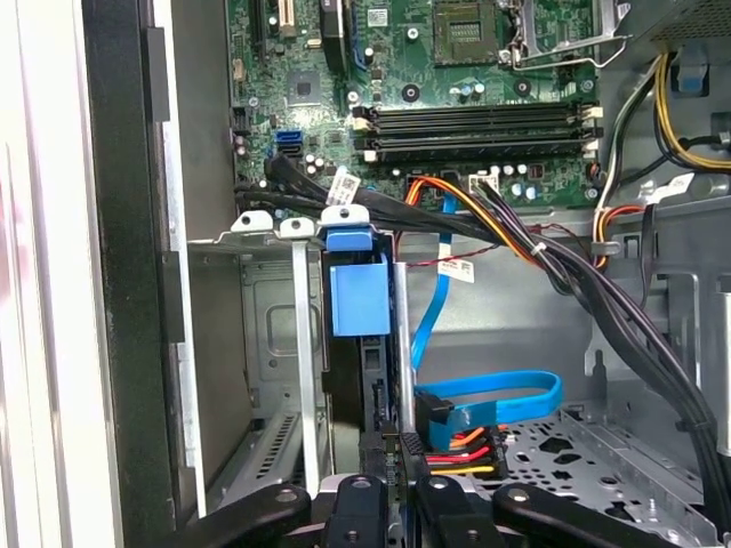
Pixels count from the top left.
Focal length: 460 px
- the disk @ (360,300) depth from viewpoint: 7 in
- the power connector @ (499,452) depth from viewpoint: 7 in
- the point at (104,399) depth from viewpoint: 13 in
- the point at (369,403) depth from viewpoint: 7 in
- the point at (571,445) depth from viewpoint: 11 in
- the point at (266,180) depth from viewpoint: 12 in
